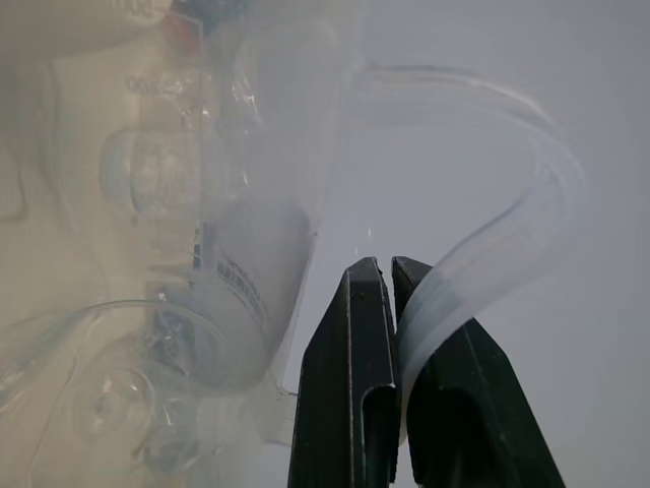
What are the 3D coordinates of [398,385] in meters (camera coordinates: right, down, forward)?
(0.012, 0.021, 0.061)

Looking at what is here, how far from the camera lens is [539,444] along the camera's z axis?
5.7 centimetres

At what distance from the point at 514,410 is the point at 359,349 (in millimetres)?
25

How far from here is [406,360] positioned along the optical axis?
6.6 centimetres

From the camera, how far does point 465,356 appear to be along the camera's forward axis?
0.063 meters

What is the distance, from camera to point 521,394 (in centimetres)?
6.2

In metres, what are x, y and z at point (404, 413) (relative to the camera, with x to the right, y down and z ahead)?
(0.014, 0.029, 0.069)

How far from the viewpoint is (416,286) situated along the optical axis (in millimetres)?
75

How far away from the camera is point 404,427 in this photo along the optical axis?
7.1cm

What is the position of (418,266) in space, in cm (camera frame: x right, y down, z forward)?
(2.0, 0.5, 8.2)

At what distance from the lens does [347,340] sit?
67 millimetres

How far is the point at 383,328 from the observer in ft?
0.222

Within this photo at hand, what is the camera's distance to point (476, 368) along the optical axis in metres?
0.062
